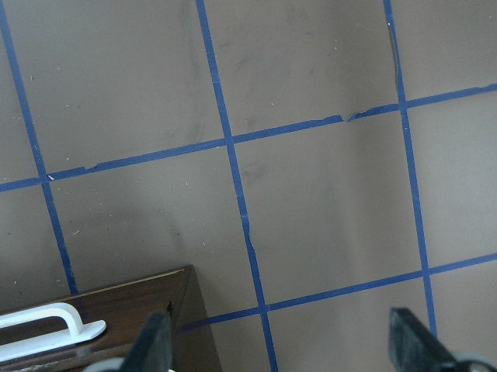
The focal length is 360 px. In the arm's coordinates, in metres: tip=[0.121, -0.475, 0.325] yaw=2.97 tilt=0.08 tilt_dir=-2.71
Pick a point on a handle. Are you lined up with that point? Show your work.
Handle: at (78, 332)
Going straight down, the gripper lands at: (244, 216)
Offset right in the picture ≈ -0.171 m
Offset up in the picture ≈ -0.092 m
Picture right, in the arm's axes = (cos(yaw), sin(yaw)) = (cos(2.97), sin(2.97)) = (-0.985, 0.171)
Picture up, in the arm's axes = (-sin(yaw), cos(yaw)) = (-0.171, -0.985)
Move = offset right × picture right + offset up × picture up = -0.171 × (-0.985, 0.171) + (-0.092) × (-0.171, -0.985) = (0.184, 0.061) m
New position = tip + move = (0.121, -0.475) + (0.184, 0.061) = (0.305, -0.414) m
Length of the move = √(0.184² + 0.061²) = 0.194 m
Lined up (within 0.02 m)? 0.194 ≥ 0.02, so no
